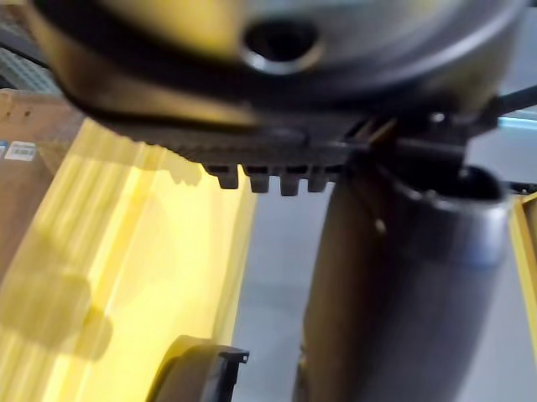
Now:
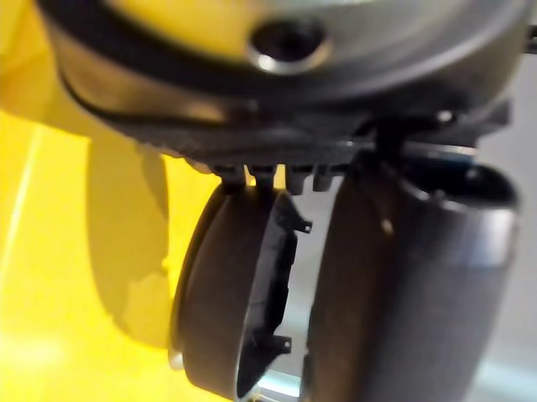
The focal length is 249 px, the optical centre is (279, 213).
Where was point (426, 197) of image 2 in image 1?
on the gripper
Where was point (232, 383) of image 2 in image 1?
out of view
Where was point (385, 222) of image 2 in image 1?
on the gripper
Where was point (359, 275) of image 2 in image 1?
on the gripper
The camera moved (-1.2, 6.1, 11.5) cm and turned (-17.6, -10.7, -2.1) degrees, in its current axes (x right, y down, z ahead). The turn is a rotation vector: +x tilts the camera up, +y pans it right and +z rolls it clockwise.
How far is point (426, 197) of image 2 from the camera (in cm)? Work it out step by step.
Same point in image 1: it moves with the camera, so can't triangulate
Depth by eye: about 4.4 cm
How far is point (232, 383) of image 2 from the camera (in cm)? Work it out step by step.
Same point in image 1: out of view, so can't triangulate
Depth by eye: about 13.0 cm
